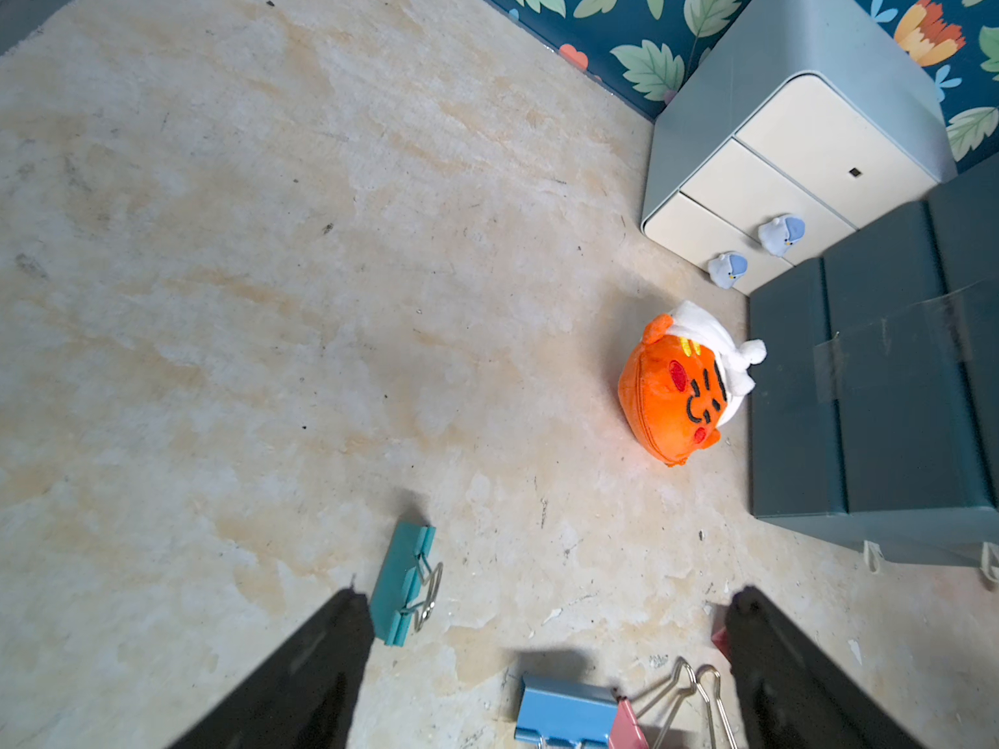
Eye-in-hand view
The blue binder clip at [409, 574] has a depth from the camera of 216 mm.
The real width of the blue binder clip at [409, 574] is roughly 31 mm.
